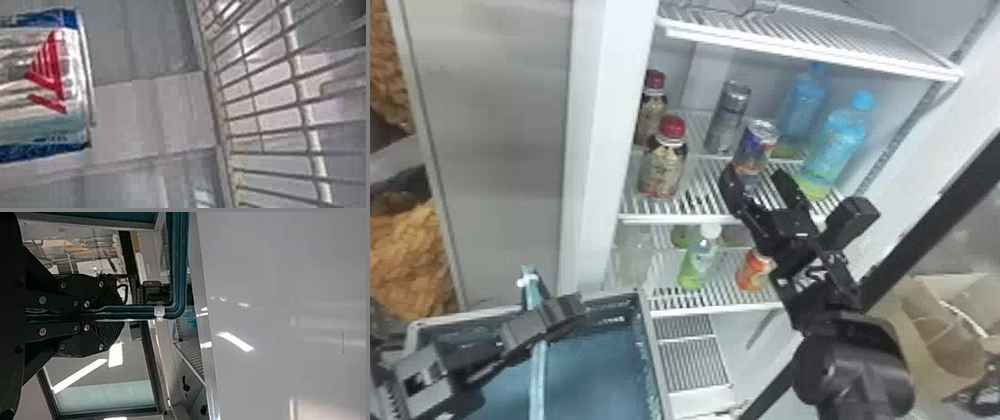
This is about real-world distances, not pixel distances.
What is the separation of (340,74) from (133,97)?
0.731ft

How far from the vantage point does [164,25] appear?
0.496 m

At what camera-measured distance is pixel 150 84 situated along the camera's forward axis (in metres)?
0.468

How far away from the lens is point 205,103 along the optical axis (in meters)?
0.477

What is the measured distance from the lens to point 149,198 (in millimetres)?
475

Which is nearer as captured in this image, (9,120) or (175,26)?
(9,120)

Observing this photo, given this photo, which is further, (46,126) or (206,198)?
(206,198)

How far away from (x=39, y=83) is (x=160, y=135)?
1.029ft

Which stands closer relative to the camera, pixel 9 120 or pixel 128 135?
pixel 9 120

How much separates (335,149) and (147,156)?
20.7 centimetres

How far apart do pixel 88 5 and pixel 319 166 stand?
0.300 m

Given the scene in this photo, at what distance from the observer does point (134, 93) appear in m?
0.464

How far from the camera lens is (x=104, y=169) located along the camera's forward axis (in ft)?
1.528

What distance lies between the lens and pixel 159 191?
0.478m

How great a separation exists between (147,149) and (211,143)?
6.8cm

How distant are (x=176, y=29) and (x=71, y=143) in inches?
9.68

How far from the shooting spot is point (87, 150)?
447 millimetres

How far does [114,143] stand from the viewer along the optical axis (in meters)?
0.453

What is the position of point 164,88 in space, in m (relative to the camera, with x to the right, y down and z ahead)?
(-0.021, -0.016, 0.471)

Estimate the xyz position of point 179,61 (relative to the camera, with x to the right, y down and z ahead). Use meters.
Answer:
(-0.007, -0.048, 0.496)

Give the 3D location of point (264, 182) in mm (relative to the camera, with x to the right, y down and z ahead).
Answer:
(82, 82, 478)
